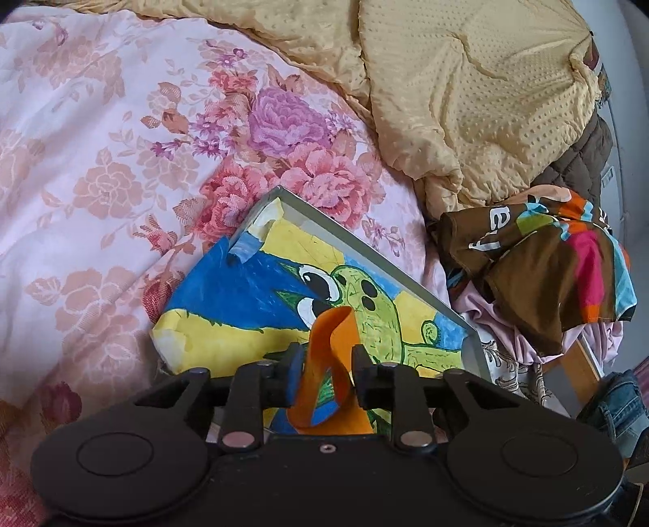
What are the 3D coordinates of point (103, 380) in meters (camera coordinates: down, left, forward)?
(0.050, 0.113, 0.116)

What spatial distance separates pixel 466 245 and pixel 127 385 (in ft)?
1.73

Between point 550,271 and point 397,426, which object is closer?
point 397,426

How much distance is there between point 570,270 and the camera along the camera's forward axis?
39.7 centimetres

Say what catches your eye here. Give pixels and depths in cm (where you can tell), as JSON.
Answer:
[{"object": "yellow blanket", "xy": [466, 101], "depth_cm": 59.3}, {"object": "pink floral bedsheet", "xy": [101, 162], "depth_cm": 17.1}, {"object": "shallow grey tray", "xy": [352, 238], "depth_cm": 35.3}, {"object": "curled orange soft sheet", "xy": [324, 336]}, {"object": "brown multicoloured garment", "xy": [547, 275], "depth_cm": 41.7}]

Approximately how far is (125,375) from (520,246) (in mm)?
565

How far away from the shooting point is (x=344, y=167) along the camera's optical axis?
414 mm

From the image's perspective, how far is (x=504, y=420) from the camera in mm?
62

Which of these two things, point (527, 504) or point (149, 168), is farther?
point (149, 168)

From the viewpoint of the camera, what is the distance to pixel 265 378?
0.322ft

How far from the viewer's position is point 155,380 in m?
0.14

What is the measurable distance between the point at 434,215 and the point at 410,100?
0.747 feet

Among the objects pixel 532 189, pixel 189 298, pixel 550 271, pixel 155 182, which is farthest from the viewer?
pixel 532 189

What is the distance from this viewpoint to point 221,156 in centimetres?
27.2

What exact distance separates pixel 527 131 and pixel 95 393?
0.76 meters

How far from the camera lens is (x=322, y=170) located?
15.32 inches

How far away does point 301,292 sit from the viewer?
28.5 cm

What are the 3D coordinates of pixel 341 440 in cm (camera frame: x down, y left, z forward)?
(3.6, -0.3, 6.2)
